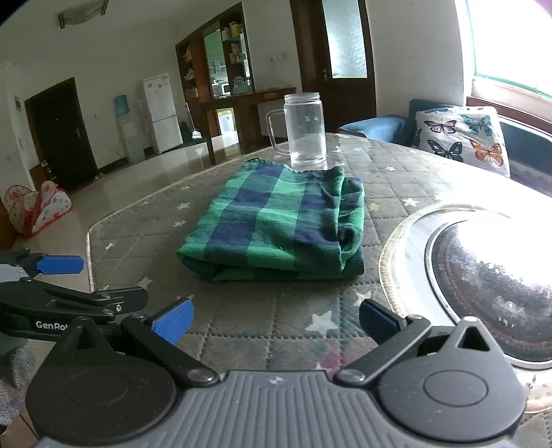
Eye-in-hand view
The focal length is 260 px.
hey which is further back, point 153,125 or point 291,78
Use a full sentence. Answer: In terms of distance to the camera, between point 153,125 and point 291,78 the larger belongs to point 153,125.
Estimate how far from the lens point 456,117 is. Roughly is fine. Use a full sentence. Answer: From the viewpoint of this photo, point 456,117 is 1.2m away.
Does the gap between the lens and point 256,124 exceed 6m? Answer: nope
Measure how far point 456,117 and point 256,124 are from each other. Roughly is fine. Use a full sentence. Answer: The estimated distance from point 256,124 to point 456,117 is 2.5m.
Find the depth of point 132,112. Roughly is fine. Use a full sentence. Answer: Looking through the camera, point 132,112 is about 3.9m away.
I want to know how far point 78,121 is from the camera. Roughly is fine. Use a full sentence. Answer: The distance between the lens and point 78,121 is 3.3m.
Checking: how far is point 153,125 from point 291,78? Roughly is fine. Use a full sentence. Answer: From point 153,125 to point 291,78 it is 2.8m.
